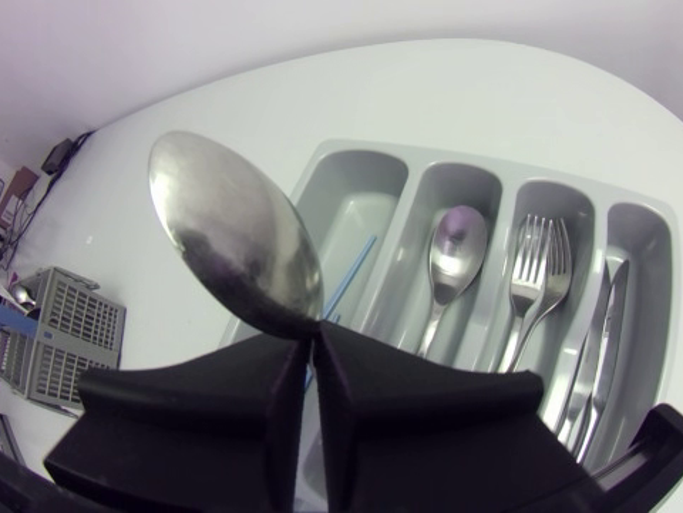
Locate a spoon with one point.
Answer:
(235, 234)

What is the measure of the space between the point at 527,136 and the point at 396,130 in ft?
0.440

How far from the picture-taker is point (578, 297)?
0.155 metres

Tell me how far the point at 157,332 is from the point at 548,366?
358 millimetres

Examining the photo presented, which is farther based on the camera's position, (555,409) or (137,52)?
(137,52)

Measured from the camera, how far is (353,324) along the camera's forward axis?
0.182 metres

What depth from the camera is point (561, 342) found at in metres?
0.160

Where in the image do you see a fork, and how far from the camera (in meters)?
[531, 264], 0.202 meters

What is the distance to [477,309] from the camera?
0.606 ft

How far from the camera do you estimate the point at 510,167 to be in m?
0.185

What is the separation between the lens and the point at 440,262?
0.219 meters

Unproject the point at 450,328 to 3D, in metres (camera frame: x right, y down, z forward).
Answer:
(0.075, 0.050, 0.211)

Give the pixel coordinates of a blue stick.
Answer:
[350, 278]

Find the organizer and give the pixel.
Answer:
[643,214]

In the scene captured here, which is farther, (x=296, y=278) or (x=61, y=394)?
(x=61, y=394)

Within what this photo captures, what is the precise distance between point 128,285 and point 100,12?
23.08 inches

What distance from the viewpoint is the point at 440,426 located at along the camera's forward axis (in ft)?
0.142

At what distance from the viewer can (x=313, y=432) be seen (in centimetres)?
16.7

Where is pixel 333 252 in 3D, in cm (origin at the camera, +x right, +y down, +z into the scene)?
(-0.7, -0.3, 27.2)

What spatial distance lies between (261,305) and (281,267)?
0.43 inches
